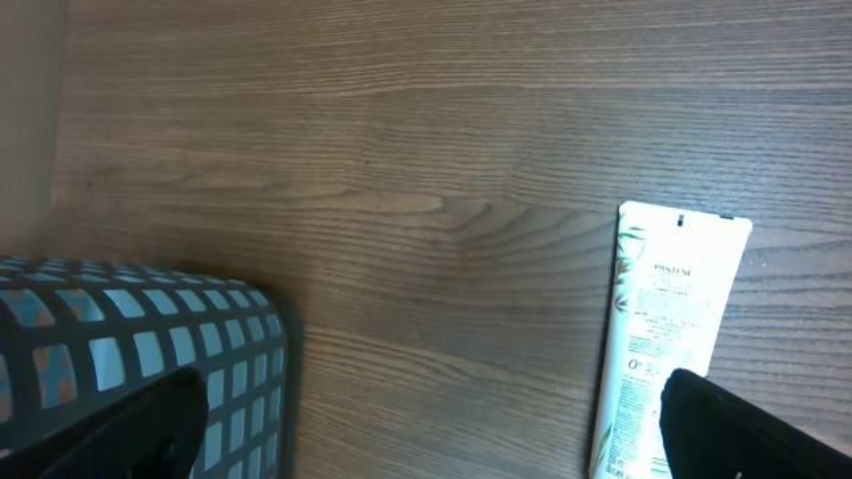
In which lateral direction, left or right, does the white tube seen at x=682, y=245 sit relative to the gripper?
right
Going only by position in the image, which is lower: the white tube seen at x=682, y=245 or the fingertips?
the fingertips
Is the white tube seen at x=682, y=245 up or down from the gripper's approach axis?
down
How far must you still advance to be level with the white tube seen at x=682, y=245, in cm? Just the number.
17.9
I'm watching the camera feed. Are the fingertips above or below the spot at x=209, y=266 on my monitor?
below
